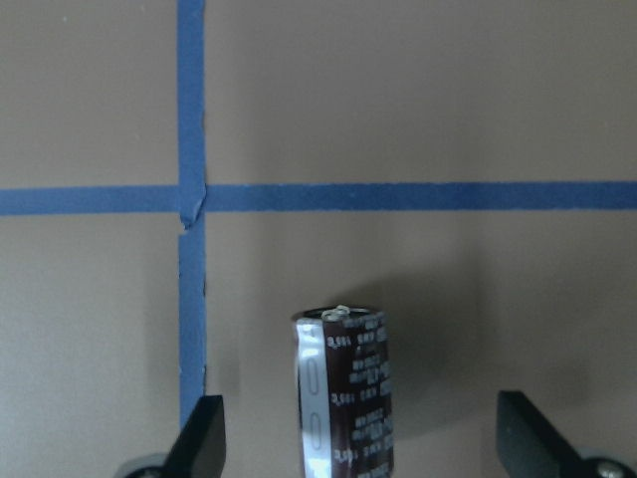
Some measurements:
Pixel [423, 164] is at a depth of sixteen centimetres.
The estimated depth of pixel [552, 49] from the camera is sixteen centimetres.
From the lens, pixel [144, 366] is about seventeen centimetres away.
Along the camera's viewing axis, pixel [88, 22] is seventeen centimetres out.
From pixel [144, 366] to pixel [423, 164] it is twelve centimetres.
